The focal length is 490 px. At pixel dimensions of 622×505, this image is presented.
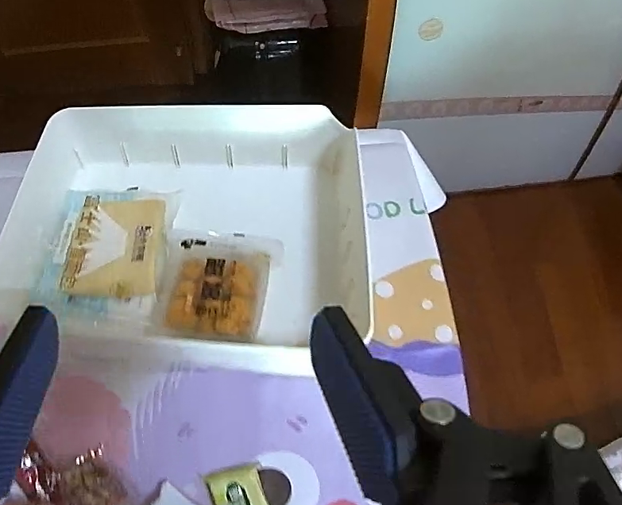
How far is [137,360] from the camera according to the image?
0.40m

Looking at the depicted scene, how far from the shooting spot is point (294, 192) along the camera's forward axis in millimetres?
513

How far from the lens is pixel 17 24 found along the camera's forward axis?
122.6 cm

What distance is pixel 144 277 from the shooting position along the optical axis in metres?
0.42

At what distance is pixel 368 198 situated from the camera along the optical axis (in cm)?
51.7

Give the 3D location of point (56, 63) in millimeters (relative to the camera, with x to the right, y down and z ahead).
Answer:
(-844, -638, 1384)

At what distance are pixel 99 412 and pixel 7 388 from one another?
1.149 ft

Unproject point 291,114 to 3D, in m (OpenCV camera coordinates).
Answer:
(-0.016, -0.134, 0.464)

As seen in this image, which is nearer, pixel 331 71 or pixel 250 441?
pixel 250 441

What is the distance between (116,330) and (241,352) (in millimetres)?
141

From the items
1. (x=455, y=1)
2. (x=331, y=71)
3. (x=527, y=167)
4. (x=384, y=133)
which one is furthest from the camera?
(x=527, y=167)

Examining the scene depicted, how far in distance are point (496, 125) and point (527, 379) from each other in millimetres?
631

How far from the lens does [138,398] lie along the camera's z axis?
392 mm

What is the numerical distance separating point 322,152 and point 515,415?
2.993ft

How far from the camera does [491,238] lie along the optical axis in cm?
132.2

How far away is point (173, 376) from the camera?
40.5 cm

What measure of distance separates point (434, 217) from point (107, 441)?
3.709 ft

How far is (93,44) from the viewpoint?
1345 millimetres

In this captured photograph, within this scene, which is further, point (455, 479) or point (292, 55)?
point (292, 55)

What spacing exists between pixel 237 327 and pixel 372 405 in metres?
0.32

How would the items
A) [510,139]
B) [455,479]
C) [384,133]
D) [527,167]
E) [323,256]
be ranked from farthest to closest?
[527,167] → [510,139] → [384,133] → [323,256] → [455,479]

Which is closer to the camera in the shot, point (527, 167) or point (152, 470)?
point (152, 470)

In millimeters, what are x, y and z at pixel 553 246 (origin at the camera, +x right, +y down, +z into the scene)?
(732, 6, 1328)
